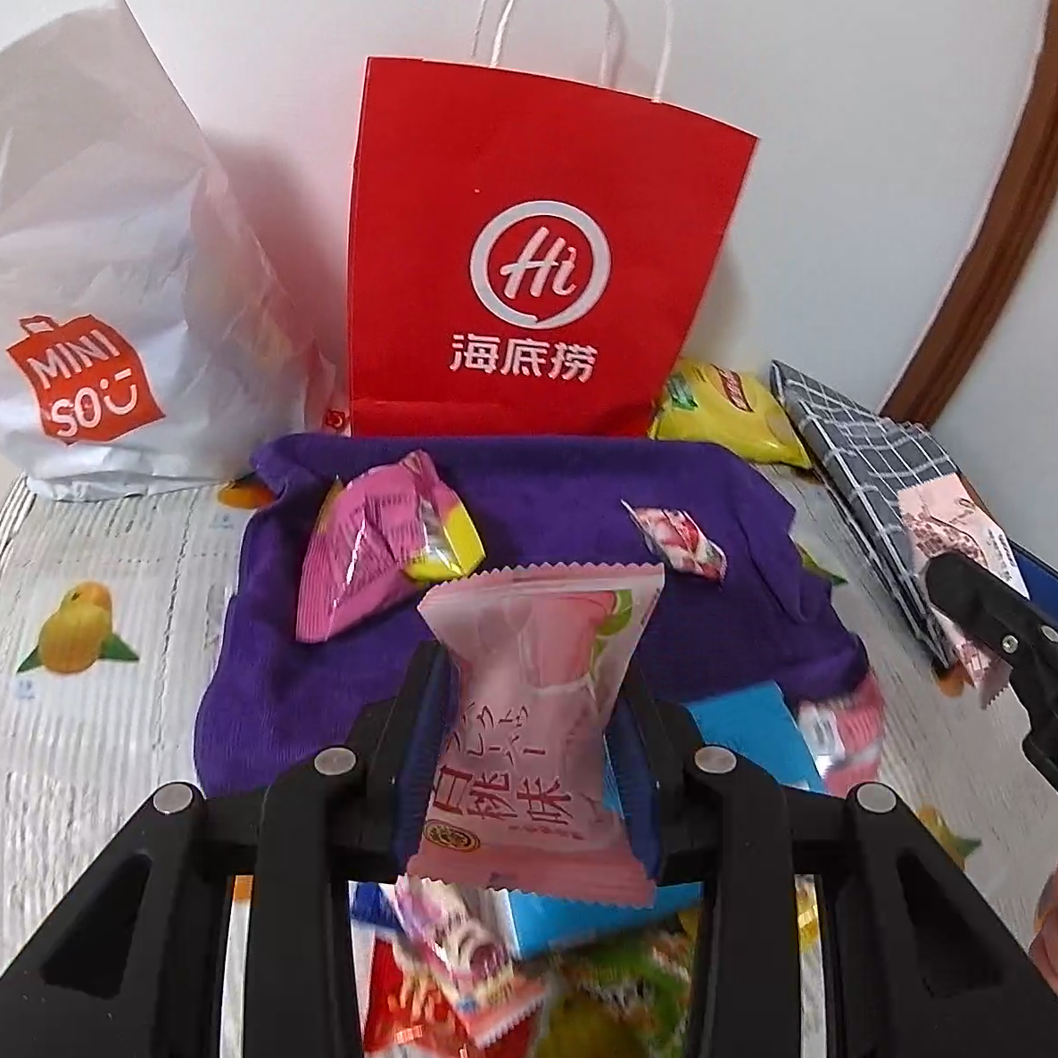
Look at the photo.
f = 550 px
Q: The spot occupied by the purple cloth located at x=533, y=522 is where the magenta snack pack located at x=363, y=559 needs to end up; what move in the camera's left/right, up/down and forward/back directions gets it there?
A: Right: 85 mm, then up: 18 mm, then forward: 102 mm
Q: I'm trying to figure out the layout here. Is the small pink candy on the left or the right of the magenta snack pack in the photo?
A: Right
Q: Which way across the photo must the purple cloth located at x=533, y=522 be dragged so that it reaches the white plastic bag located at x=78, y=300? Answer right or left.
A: Left
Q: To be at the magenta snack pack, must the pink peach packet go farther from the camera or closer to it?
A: Farther
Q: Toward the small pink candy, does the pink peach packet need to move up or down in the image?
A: Up
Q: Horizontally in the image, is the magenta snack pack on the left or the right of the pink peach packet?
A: Left
